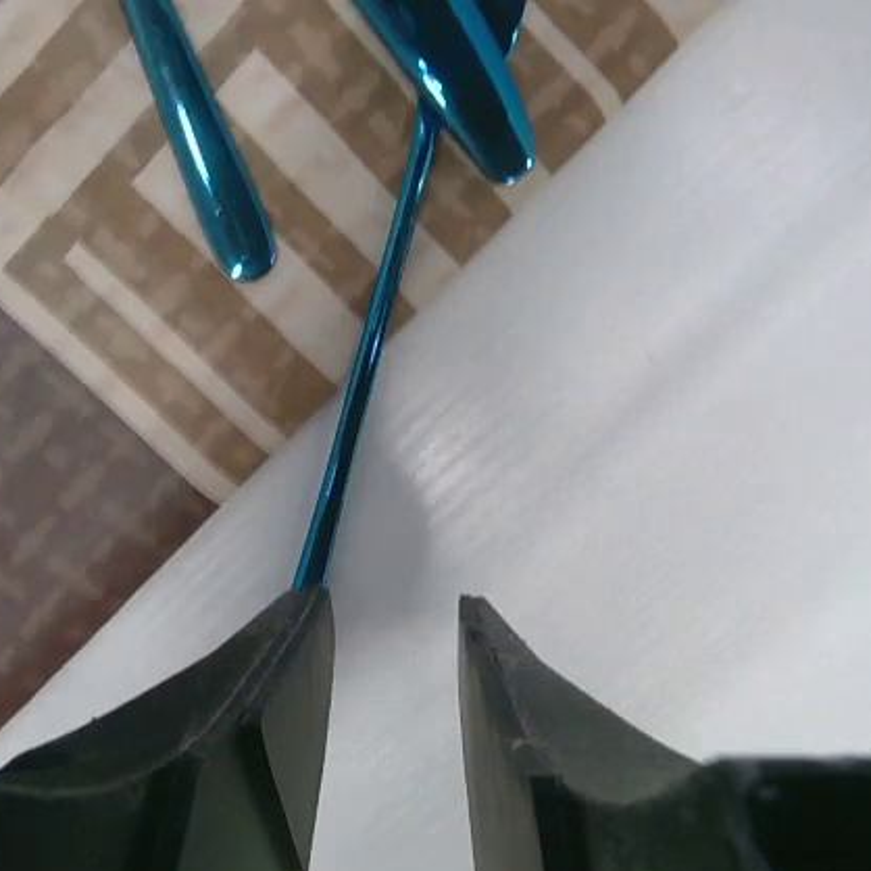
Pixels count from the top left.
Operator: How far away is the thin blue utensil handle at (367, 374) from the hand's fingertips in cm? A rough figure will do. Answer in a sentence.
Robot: The thin blue utensil handle at (367, 374) is 4 centimetres away.
